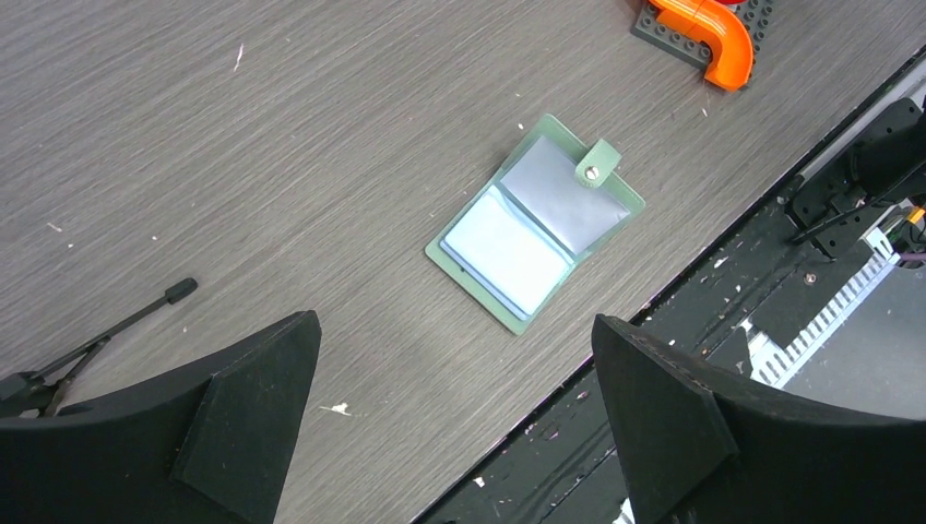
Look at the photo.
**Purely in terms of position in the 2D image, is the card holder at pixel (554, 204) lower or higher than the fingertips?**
Higher.

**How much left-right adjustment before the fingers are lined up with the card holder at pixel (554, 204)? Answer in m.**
Right: 0.077 m.

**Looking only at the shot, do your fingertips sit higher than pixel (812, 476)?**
Yes.

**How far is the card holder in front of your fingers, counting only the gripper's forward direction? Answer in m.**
0.198 m.

